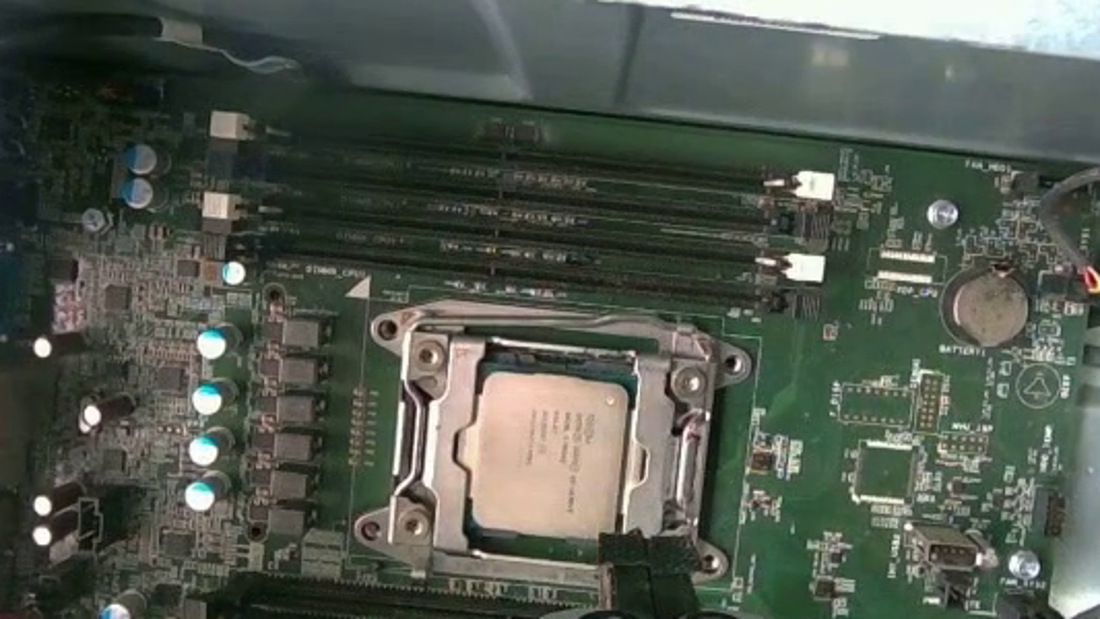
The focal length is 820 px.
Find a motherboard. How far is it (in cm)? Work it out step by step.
Position in the image: (380, 349)
Opposite edges: (44, 402), (1074, 402)
Size in pixels = 1074 - 44 = 1030 px
Physical size ~ 28.9 cm
Depth = focal length * physical size / size in pixels = 820 * 28.9 / 1030 = 23.0 cm
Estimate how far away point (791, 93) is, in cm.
17.4
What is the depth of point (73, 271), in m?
0.225
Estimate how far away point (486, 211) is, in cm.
22.4
